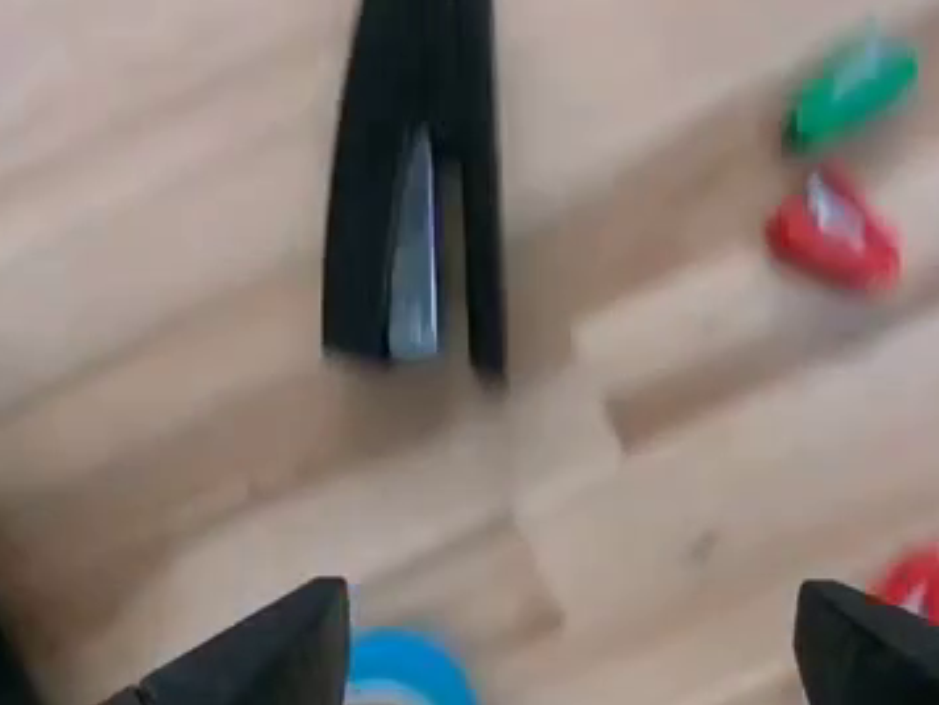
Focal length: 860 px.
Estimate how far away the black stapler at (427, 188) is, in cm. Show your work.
True size ≈ 4.6 cm
Edge pixels: (332, 188), (498, 188)
Apparent size = 498 − 332 = 166 px
Depth = focal length × true size / apparent size = 860 × 4.6 / 166 = 23.8 cm
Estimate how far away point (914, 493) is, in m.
0.276
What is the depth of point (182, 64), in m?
0.258
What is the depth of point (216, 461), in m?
0.275
